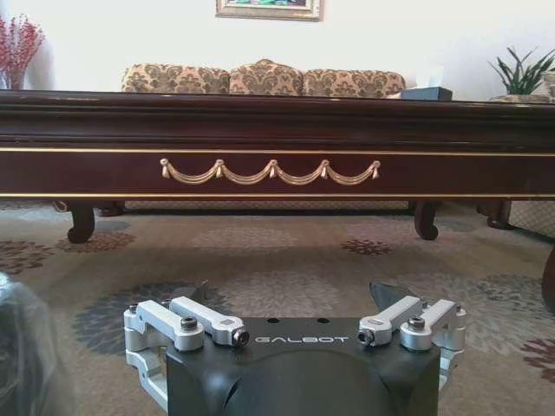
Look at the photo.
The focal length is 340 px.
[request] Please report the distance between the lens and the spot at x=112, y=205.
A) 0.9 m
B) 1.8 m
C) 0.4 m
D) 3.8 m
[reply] B
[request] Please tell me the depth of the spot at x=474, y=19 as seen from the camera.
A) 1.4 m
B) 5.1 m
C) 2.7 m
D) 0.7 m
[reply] C
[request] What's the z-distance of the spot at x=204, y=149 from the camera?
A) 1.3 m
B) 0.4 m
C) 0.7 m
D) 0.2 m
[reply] C
